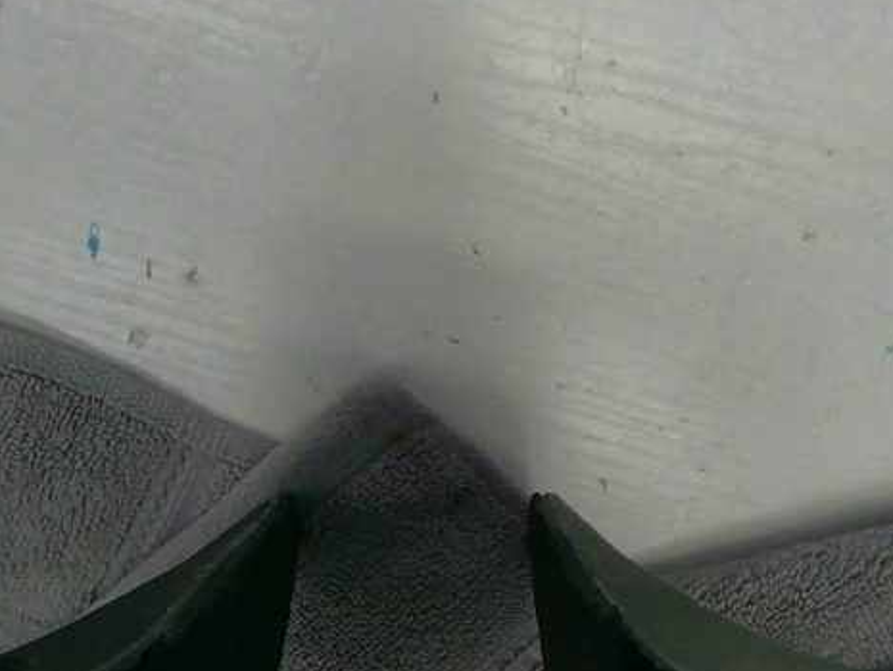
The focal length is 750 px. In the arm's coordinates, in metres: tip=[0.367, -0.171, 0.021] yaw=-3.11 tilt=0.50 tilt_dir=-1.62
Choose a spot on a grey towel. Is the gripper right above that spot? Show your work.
Grey towel: at (18, 477)
Where the gripper would land: (414, 488)
Error right in the image ≈ -0.080 m
Error up in the image ≈ 0.005 m
Image right, in the arm's axes = (cos(yaw), sin(yaw)) = (cos(-3.11), sin(-3.11)) = (-1.000, -0.032)
Image up, in the arm's axes = (-sin(yaw), cos(yaw)) = (0.032, -1.000)
Move = error right × image right + error up × image up = -0.080 × (-1.000, -0.032) + 0.005 × (0.032, -1.000) = (0.080, -0.002) m
Goal = tip + move = (0.367, -0.171) + (0.080, -0.002) = (0.447, -0.173) m
Length of the move = √(0.080² + (-0.002)²) = 0.080 m
Lined up (within 0.02 m)? 0.080 ≥ 0.02, so no
